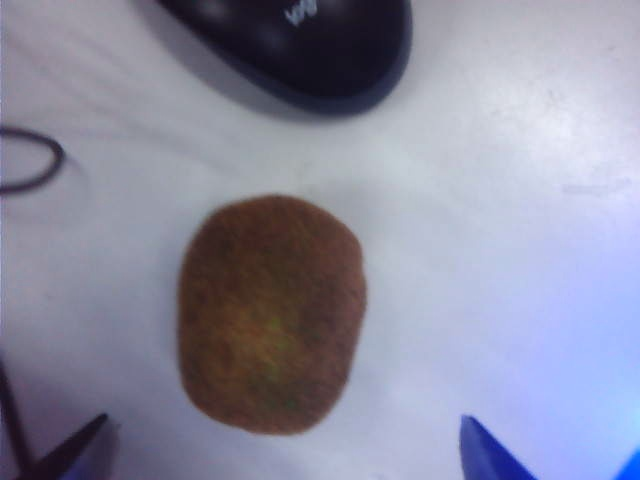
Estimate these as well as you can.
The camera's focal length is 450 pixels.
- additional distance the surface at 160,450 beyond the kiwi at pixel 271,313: 6.4 cm
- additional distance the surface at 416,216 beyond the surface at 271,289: 4.4 cm
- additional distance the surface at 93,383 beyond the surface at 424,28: 2.7 cm
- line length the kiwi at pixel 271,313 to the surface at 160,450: 10.4 cm
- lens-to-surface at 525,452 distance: 16.5 cm
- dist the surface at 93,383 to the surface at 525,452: 16.5 cm
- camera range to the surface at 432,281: 16.2 cm
